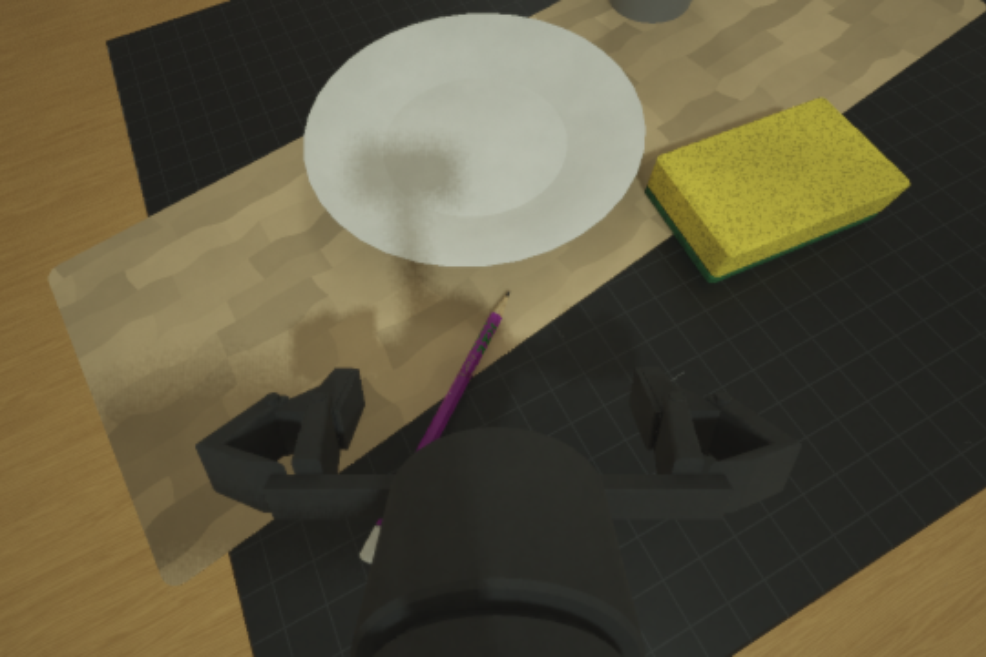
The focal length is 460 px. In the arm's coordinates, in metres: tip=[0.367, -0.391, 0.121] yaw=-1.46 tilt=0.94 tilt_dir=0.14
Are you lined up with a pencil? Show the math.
Pencil: at (450, 402)
Where the gripper would land, going straight down: (500, 423)
Gap right in the image: about -0.024 m
Gap up in the image: about 0.010 m
Image right, in the arm's axes = (cos(yaw), sin(yaw)) = (cos(-1.46), sin(-1.46)) = (0.111, -0.994)
Image up, in the arm's axes = (-sin(yaw), cos(yaw)) = (0.994, 0.111)
Move = gap right * image right + gap up * image up = -0.024 * (0.111, -0.994) + 0.010 * (0.994, 0.111) = (0.007, 0.025) m
Target = tip + move = (0.367, -0.391) + (0.007, 0.025) = (0.374, -0.366) m
Distance to move = sqrt(0.007^2 + 0.025^2) = 0.026 m
Lined up (within 0.02 m)? 0.026 >= 0.02, so no
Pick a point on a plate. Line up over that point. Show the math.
Plate: at (473, 139)
Where the gripper would land, going straight down: (500, 423)
Gap right in the image: about -0.017 m
Gap up in the image: about 0.185 m
Image right, in the arm's axes = (cos(yaw), sin(yaw)) = (cos(-1.46), sin(-1.46)) = (0.111, -0.994)
Image up, in the arm's axes = (-sin(yaw), cos(yaw)) = (0.994, 0.111)
Move = gap right * image right + gap up * image up = -0.017 * (0.111, -0.994) + 0.185 * (0.994, 0.111) = (0.182, 0.037) m
Target = tip + move = (0.367, -0.391) + (0.182, 0.037) = (0.549, -0.354) m
Distance to move = sqrt(0.182^2 + 0.037^2) = 0.186 m
Lined up before moving (within 0.02 m)? 0.186 >= 0.02, so no
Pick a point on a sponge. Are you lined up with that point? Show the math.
Sponge: at (771, 187)
Where the gripper would land, going straight down: (500, 423)
Gap right in the image: about 0.145 m
Gap up in the image: about 0.119 m
Image right, in the arm's axes = (cos(yaw), sin(yaw)) = (cos(-1.46), sin(-1.46)) = (0.111, -0.994)
Image up, in the arm's axes = (-sin(yaw), cos(yaw)) = (0.994, 0.111)
Move = gap right * image right + gap up * image up = 0.145 * (0.111, -0.994) + 0.119 * (0.994, 0.111) = (0.134, -0.131) m
Target = tip + move = (0.367, -0.391) + (0.134, -0.131) = (0.501, -0.522) m
Distance to move = sqrt(0.134^2 + (-0.131)^2) = 0.187 m
Lined up (within 0.02 m)? 0.187 >= 0.02, so no
